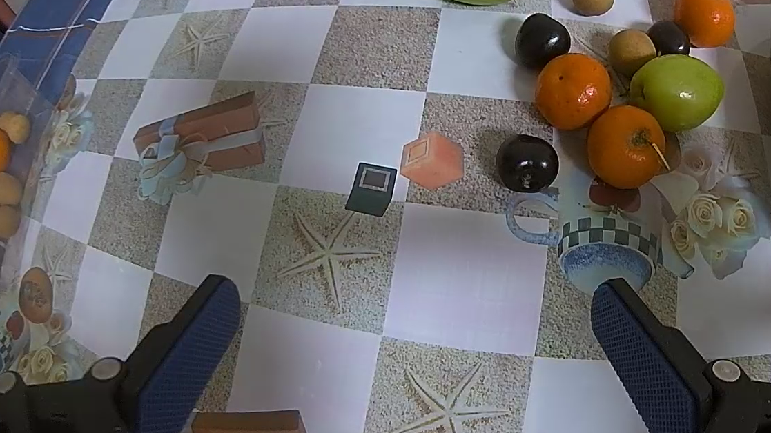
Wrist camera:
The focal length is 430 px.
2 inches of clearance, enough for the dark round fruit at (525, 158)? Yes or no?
Yes

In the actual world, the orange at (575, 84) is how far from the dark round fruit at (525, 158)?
1.7 inches

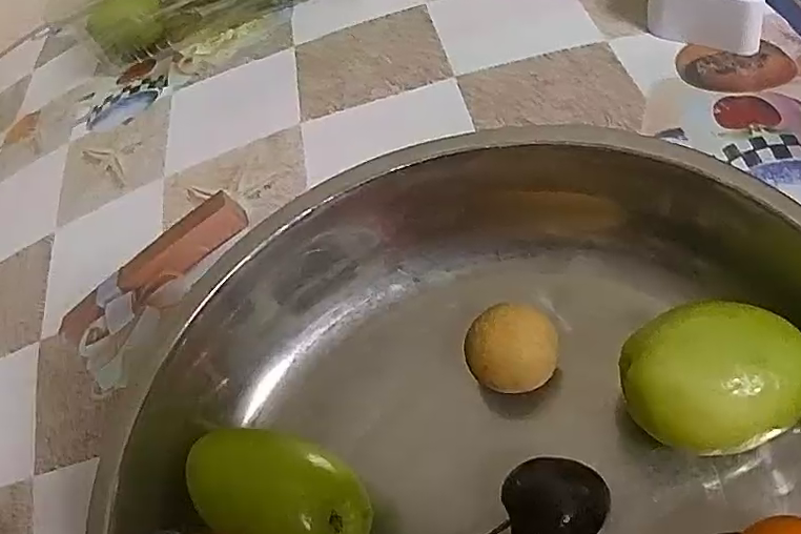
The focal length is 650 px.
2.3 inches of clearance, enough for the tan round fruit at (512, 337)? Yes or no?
Yes

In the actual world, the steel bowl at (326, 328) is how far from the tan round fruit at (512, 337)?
2.6 inches

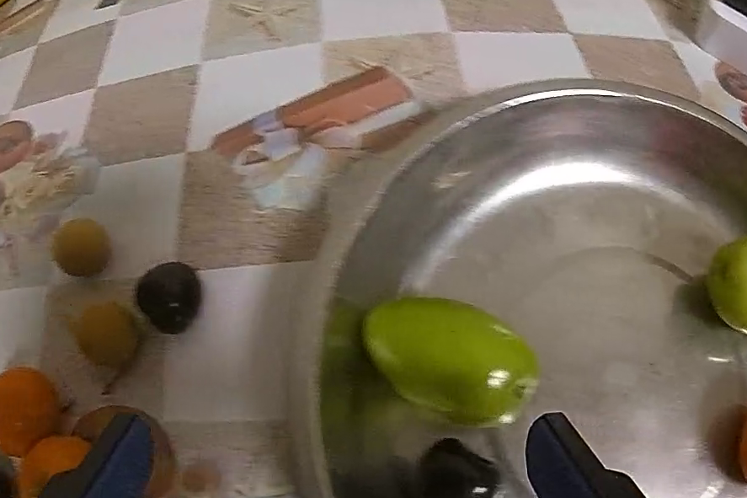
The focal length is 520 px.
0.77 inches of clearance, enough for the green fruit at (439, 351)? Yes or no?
No

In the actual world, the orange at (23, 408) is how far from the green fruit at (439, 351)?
6.0 inches

